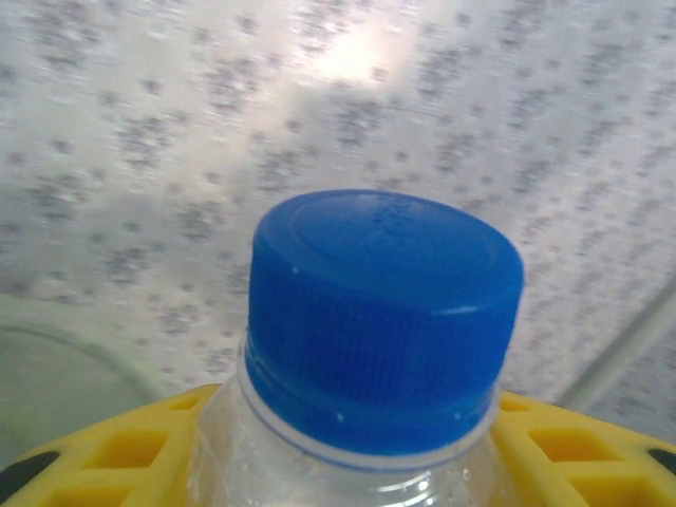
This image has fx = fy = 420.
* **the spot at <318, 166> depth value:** 40 cm.
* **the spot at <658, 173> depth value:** 55 cm.
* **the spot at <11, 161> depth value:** 32 cm.
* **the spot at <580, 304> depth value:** 68 cm.
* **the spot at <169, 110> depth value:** 33 cm.
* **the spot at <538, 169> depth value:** 48 cm.
